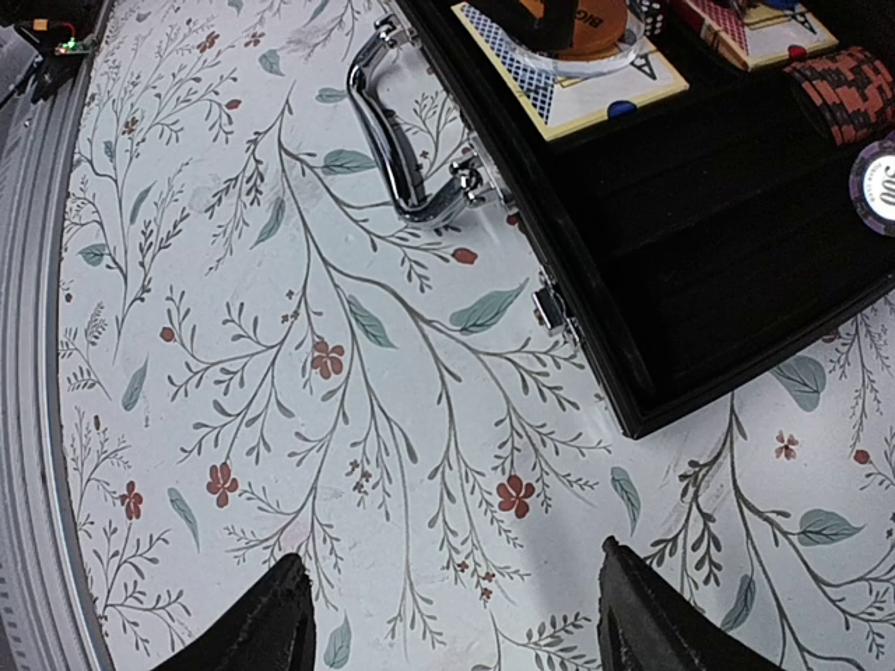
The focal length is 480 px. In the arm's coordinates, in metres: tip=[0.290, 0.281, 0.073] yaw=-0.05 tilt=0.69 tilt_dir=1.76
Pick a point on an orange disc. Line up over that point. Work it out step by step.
Orange disc: at (602, 20)
Going straight down, the gripper lands at: (491, 525)
Gap right in the picture ≈ 0.056 m
Gap up in the picture ≈ 0.178 m
Picture right, in the arm's axes = (cos(yaw), sin(yaw)) = (cos(-0.05), sin(-0.05)) = (0.999, -0.050)
Picture up, in the arm's axes = (-sin(yaw), cos(yaw)) = (0.050, 0.999)
Move = gap right · picture right + gap up · picture up = 0.056 · (0.999, -0.050) + 0.178 · (0.050, 0.999) = (0.065, 0.175) m
New position = tip + move = (0.290, 0.281) + (0.065, 0.175) = (0.355, 0.456) m
Distance to move = √(0.065² + 0.175²) = 0.187 m
Lined up before moving (within 0.02 m)? 0.187 ≥ 0.02, so no
